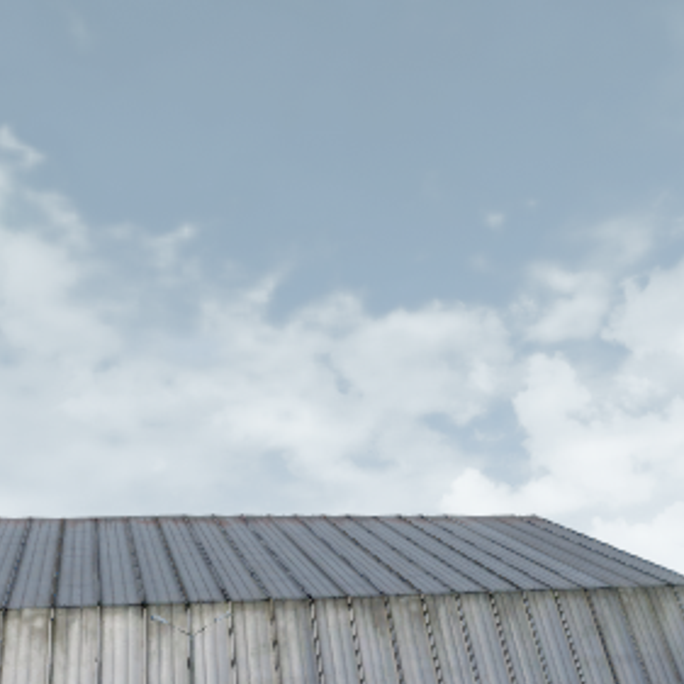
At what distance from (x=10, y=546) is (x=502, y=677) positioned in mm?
20156

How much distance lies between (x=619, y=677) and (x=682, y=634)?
3.99 meters

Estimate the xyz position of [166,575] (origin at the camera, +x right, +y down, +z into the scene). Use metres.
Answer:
(-6.61, 9.12, 28.49)

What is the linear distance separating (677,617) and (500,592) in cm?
797

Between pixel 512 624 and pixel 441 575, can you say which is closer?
pixel 512 624

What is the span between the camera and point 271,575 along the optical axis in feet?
96.4

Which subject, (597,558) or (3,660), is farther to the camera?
(597,558)

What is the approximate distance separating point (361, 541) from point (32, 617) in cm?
1604

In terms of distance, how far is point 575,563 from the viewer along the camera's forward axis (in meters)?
34.4

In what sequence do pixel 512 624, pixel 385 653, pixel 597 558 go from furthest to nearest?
pixel 597 558 > pixel 512 624 > pixel 385 653

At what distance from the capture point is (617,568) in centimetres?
3401

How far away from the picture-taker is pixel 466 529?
1571 inches

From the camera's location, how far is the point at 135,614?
2488 cm

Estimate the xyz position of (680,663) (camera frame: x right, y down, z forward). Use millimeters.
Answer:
(13362, 12977, 29473)

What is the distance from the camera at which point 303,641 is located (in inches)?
1018

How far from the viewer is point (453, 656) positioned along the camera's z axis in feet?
88.7

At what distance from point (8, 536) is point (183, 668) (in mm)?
12542

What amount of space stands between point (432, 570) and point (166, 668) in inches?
477

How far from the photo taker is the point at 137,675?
23.6 metres

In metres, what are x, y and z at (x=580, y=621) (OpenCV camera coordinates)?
(9.36, 11.28, 29.45)

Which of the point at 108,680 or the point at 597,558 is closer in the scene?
the point at 108,680

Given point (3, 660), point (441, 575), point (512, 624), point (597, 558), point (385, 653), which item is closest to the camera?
point (3, 660)

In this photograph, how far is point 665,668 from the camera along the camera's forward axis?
29.1 metres
